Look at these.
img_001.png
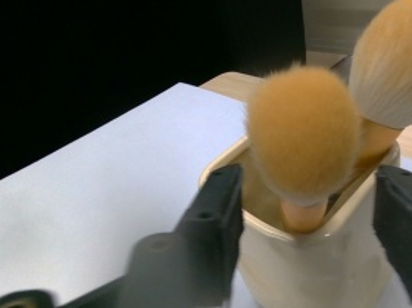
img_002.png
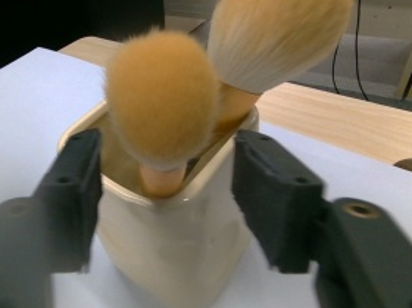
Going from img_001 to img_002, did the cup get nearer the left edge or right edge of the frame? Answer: Left edge
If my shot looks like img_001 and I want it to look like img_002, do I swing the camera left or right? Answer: Right
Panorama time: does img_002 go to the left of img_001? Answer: No
